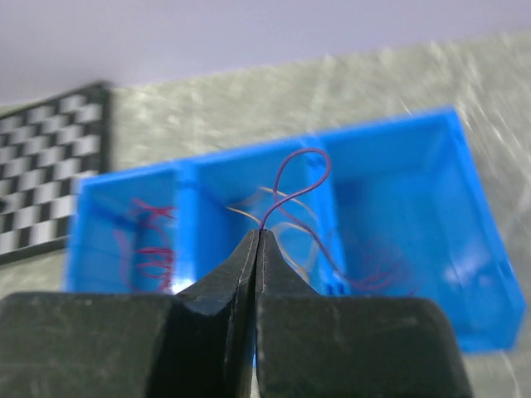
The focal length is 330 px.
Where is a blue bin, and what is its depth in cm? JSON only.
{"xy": [401, 215], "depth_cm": 42.0}
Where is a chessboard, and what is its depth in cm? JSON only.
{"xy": [54, 140], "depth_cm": 58.7}
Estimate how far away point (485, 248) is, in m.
0.298
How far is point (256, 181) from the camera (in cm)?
42.8
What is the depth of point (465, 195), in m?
0.325
